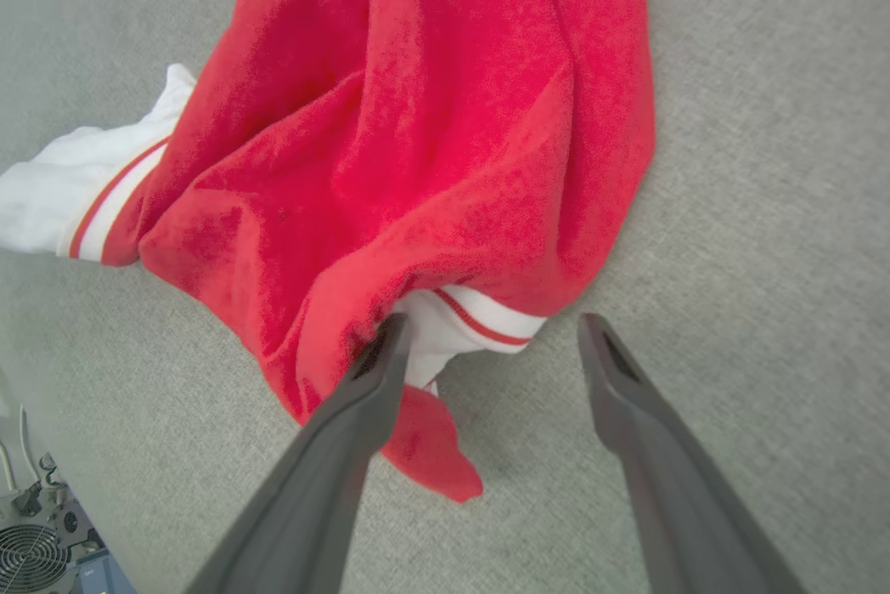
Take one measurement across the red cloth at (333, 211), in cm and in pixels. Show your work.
Physical size: about 19.6 cm
Endpoints: (123, 211), (626, 211)
Size in pixels = 626 - 123 = 503 px
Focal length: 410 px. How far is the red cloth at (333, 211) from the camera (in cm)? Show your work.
Depth = focal length * physical size / size in pixels = 410 * 19.6 / 503 = 16.0 cm
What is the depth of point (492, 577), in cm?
14.4
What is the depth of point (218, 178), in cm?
15.3
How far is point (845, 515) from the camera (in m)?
0.122
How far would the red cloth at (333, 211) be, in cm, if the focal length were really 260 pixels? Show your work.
Depth = focal length * physical size / size in pixels = 260 * 19.6 / 503 = 10.1 cm
